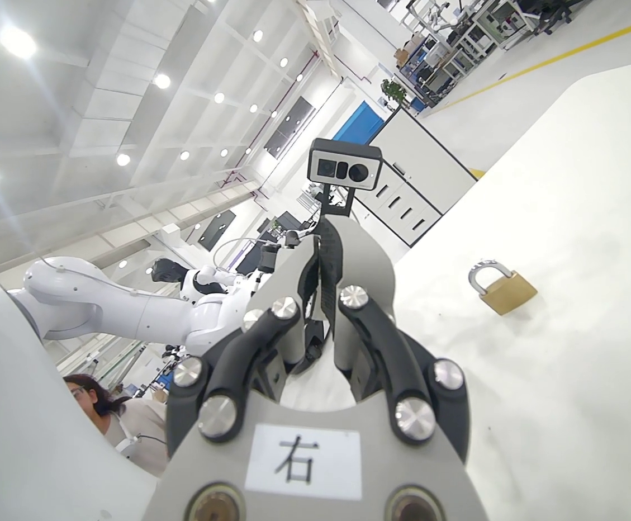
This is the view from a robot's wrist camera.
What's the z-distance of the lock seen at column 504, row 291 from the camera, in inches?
10.3 in
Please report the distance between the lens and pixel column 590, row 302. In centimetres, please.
20.8 cm
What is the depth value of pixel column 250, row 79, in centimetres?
529.4 cm
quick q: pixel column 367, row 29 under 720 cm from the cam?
yes
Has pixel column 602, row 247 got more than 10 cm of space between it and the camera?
yes
